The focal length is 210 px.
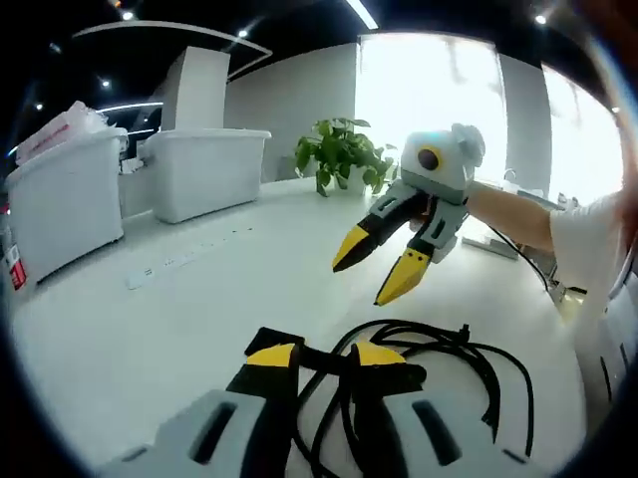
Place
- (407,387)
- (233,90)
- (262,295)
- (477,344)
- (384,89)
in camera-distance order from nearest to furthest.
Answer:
(407,387), (477,344), (262,295), (384,89), (233,90)

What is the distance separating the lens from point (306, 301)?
223 mm

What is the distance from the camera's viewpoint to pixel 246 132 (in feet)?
1.762

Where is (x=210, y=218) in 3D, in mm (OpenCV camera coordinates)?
(-305, -65, 499)

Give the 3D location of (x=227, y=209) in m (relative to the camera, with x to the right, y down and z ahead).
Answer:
(-0.297, -0.101, 0.585)

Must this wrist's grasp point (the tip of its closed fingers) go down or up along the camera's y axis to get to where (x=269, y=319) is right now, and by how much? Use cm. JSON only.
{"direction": "down", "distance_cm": 2.4}

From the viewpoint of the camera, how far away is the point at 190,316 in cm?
18.0

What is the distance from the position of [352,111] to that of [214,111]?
70.91 inches

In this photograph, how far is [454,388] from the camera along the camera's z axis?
0.113 meters

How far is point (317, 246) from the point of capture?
0.360 metres

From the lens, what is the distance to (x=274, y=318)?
0.195 meters

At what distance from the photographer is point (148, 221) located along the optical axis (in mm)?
481

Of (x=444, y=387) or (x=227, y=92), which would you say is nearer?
(x=444, y=387)

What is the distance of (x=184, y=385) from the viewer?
106 millimetres

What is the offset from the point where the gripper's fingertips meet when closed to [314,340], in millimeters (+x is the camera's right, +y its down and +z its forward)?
(-7, 35, 47)

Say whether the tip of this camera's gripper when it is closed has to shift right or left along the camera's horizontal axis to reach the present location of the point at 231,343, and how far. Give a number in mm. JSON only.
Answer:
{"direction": "left", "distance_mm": 81}

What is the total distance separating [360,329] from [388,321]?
29mm

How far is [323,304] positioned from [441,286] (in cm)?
16.1

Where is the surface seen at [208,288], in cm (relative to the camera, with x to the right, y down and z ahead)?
(-14.5, 5.6, 22.9)

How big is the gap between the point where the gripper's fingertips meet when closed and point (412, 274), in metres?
0.083

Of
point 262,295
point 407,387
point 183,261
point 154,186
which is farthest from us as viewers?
point 154,186

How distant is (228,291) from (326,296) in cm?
11.6

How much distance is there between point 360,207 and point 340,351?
534 mm

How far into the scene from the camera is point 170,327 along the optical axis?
0.159m

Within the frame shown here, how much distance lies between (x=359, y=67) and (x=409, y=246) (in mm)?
2745

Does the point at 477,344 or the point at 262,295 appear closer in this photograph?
the point at 477,344

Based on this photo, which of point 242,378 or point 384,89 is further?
point 384,89
